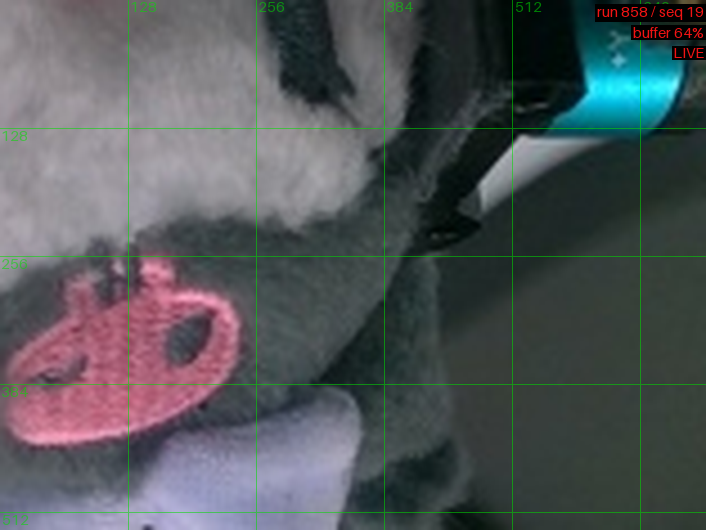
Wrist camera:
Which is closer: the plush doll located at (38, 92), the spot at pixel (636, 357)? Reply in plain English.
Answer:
The plush doll located at (38, 92) is closest.
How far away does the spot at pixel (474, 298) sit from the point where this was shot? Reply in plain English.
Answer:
I'd say 19.9 cm.
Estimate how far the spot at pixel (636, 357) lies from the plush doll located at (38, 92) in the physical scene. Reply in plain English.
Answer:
Around 20.1 cm.
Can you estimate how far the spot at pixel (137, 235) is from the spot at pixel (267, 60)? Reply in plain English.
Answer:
About 1.6 cm apart.
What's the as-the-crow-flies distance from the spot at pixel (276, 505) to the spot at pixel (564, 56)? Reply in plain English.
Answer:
It's about 4.2 cm.
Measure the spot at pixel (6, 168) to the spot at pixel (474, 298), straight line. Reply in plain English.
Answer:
They're about 14.3 cm apart.
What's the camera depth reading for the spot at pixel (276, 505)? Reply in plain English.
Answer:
I'd estimate 8.0 cm.
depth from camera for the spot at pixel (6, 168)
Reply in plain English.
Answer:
That's 6.4 cm.
